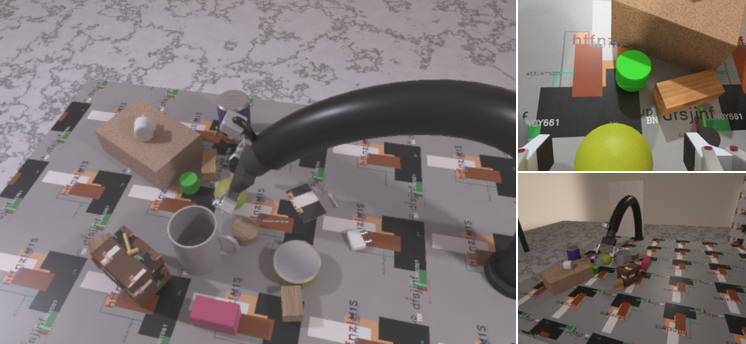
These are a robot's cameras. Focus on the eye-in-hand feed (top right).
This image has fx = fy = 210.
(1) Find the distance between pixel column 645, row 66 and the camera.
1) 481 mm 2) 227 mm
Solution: 2) 227 mm
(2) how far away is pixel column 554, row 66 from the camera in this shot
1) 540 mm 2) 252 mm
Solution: 2) 252 mm
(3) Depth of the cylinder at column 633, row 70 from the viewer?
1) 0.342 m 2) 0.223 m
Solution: 2) 0.223 m
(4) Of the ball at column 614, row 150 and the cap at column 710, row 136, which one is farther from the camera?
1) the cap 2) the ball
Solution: 1) the cap
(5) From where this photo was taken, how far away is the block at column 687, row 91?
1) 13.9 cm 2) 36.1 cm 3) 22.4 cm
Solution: 3) 22.4 cm
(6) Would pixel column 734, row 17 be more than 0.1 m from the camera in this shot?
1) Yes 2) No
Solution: 1) Yes
